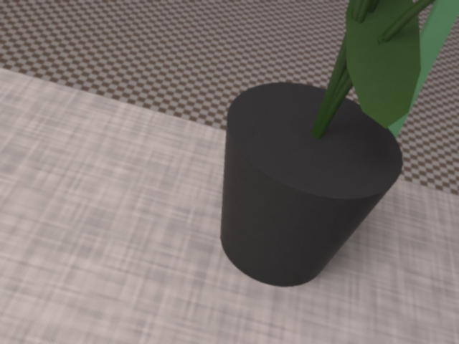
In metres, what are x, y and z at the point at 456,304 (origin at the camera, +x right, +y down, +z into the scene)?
(0.119, 0.070, 0.328)

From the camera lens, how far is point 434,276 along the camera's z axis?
1.116 ft

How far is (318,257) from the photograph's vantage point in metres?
0.294

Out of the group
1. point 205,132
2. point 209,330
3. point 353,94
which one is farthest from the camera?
point 353,94

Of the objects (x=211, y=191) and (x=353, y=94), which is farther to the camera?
(x=353, y=94)

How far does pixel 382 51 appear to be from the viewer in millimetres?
242

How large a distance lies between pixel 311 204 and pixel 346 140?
0.145 feet

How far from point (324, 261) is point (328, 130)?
6.5 cm

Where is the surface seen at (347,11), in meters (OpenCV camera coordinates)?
(0.046, -0.062, 0.242)

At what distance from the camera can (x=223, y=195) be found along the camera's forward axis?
0.304 meters

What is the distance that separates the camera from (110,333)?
271 millimetres

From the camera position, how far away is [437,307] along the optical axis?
1.061 feet

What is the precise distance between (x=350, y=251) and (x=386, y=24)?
0.460 feet

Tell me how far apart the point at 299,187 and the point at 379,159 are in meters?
0.049

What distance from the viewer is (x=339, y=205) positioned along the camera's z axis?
10.19 inches

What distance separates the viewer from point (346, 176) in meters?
0.267

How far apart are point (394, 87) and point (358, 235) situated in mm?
131

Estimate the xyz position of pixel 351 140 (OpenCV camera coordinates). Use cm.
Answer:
(5.6, -1.4, 28.7)

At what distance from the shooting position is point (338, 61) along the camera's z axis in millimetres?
256

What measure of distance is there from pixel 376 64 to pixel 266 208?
0.251 ft

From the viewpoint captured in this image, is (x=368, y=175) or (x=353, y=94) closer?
(x=368, y=175)

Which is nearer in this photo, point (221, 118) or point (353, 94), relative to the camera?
point (221, 118)

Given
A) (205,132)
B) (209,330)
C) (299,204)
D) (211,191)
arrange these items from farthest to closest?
(205,132) > (211,191) > (209,330) > (299,204)
